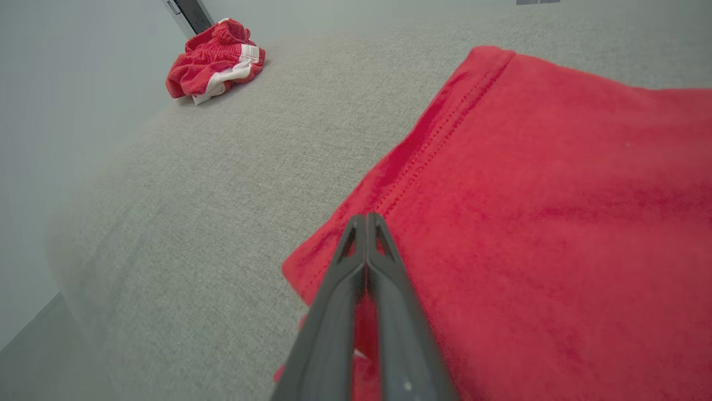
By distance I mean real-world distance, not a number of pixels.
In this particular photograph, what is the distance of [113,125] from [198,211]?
0.721 meters

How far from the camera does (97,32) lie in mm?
612

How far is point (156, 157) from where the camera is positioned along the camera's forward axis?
297 mm

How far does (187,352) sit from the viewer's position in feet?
0.484

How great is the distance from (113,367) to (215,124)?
0.731 feet

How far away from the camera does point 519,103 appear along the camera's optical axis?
11.8cm

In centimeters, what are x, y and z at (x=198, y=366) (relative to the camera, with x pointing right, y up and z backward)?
(-8.2, -8.7, -14.0)

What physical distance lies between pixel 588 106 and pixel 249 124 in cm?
25.1

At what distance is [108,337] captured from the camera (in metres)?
0.182

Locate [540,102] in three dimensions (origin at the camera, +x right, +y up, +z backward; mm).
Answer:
(80, 42, -116)

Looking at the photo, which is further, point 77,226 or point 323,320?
point 77,226

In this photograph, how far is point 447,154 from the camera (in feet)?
0.384

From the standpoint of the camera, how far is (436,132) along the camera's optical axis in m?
0.121

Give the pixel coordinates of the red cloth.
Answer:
[557, 195]

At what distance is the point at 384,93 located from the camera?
21.9cm

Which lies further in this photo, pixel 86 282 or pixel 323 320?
pixel 86 282

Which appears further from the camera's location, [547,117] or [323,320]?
[547,117]

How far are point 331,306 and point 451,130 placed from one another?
9.1cm
